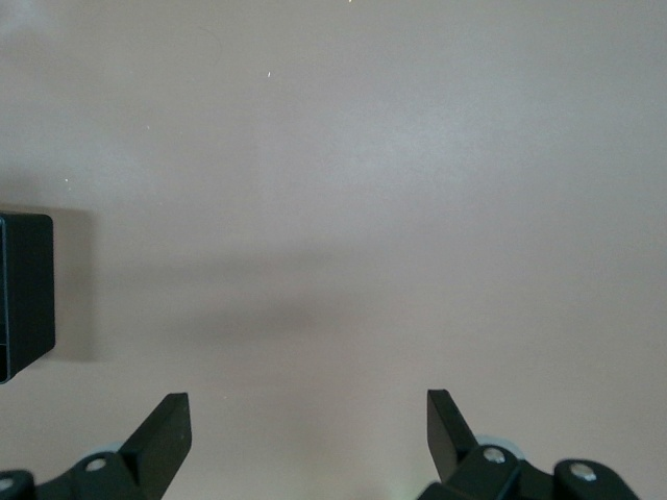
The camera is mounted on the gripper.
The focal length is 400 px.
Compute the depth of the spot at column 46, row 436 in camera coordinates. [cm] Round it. 69
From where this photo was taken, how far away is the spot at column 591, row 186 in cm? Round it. 60
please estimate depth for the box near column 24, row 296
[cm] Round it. 57
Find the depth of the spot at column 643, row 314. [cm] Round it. 62
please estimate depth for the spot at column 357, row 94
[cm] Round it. 59
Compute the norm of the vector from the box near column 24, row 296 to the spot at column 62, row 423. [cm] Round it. 26
